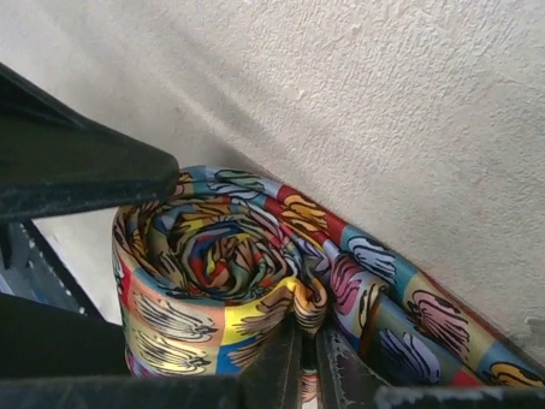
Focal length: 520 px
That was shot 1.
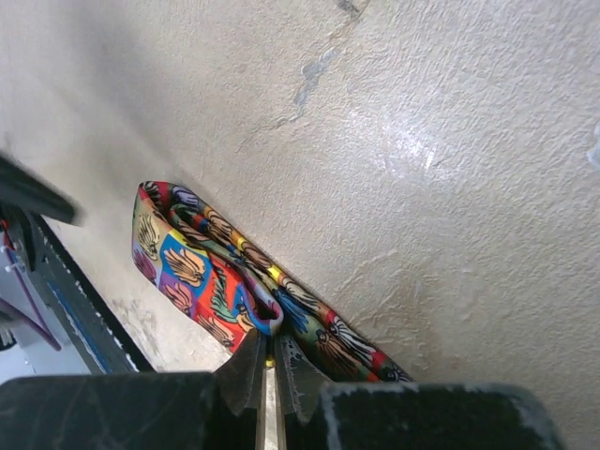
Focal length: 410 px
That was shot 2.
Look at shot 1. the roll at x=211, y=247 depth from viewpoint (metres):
0.141
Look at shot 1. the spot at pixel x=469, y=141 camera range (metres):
0.099
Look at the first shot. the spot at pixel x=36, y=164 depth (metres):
0.121
